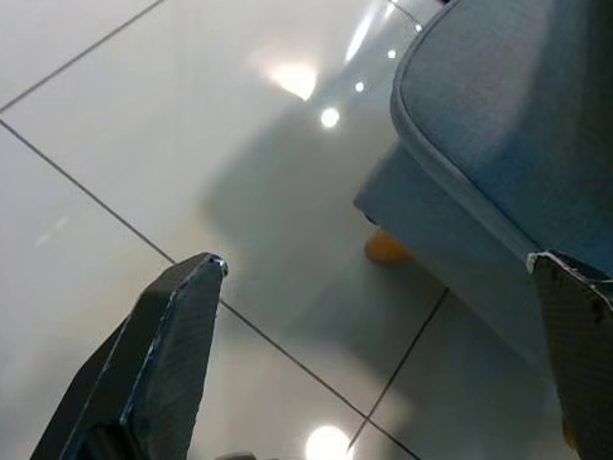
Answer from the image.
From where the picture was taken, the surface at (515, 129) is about 339 millimeters away.
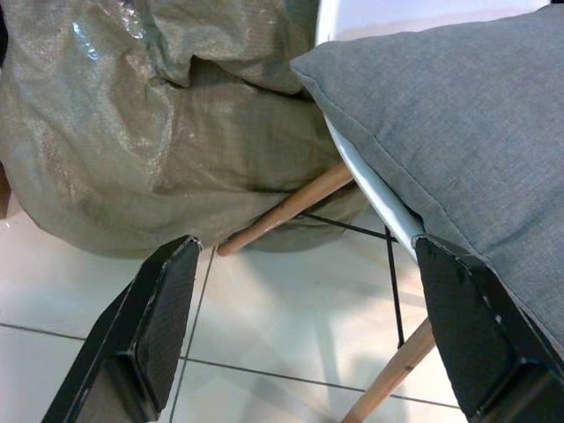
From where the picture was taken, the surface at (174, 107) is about 344 millimeters away.
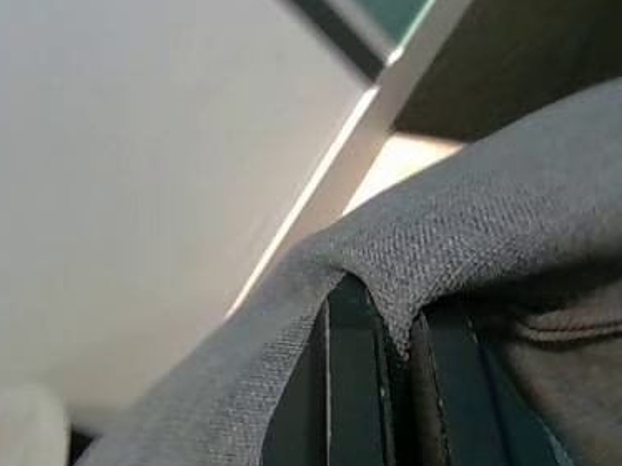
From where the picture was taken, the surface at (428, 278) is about 97 millimeters away.
